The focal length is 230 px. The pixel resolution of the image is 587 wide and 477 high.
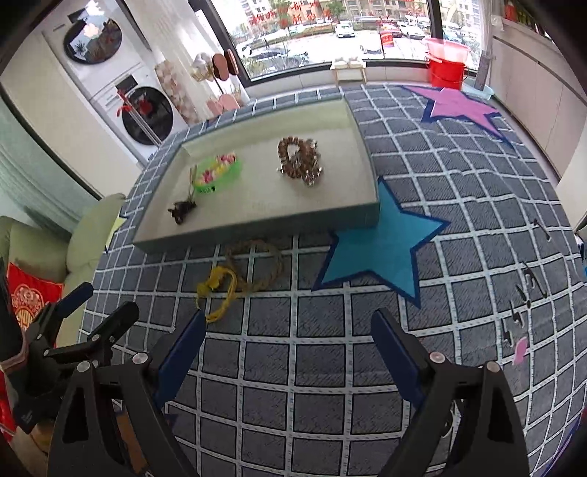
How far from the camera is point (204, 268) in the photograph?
0.229 m

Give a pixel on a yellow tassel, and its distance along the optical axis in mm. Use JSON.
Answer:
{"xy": [212, 280], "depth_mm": 209}

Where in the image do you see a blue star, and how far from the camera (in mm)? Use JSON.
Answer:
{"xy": [382, 246], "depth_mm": 183}

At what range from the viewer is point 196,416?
0.153m

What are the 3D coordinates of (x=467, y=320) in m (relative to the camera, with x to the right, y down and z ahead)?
(0.142, 0.055, 0.129)

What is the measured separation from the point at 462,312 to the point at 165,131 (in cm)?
193.5

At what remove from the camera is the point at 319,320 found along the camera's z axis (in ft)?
0.558

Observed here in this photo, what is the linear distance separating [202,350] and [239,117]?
410 mm

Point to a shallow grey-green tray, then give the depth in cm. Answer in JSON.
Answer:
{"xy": [257, 229], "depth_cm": 20.3}

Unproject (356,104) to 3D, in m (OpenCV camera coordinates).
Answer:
(0.114, -0.240, 0.301)

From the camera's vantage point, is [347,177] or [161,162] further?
[161,162]

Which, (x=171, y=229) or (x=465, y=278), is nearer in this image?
(x=465, y=278)

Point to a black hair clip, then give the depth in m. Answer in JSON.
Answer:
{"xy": [182, 212], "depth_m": 0.269}

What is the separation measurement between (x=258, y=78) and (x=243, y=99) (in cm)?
25.4

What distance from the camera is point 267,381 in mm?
157

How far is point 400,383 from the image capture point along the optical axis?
0.070 meters

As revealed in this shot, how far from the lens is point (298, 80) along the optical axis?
1547mm

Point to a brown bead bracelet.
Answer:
(299,160)

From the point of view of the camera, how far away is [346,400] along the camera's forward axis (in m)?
0.134

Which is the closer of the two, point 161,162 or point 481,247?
point 481,247

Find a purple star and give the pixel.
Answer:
(459, 106)

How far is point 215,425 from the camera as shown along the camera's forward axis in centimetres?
14.6

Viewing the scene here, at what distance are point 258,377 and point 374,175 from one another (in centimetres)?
19.7
